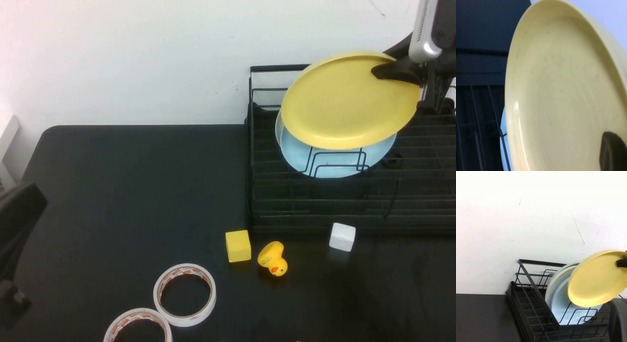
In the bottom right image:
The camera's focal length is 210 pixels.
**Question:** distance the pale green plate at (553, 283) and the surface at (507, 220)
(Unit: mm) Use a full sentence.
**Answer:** The direct distance between the pale green plate at (553, 283) and the surface at (507, 220) works out to 222 mm.

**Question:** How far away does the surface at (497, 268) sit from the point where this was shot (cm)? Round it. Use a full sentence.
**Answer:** The z-distance from the camera to the surface at (497, 268) is 68 cm.

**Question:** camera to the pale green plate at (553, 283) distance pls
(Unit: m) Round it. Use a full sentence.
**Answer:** The distance from the camera to the pale green plate at (553, 283) is 0.62 m.

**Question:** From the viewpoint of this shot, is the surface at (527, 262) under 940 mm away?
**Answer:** yes

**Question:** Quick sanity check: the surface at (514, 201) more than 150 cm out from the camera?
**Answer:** no

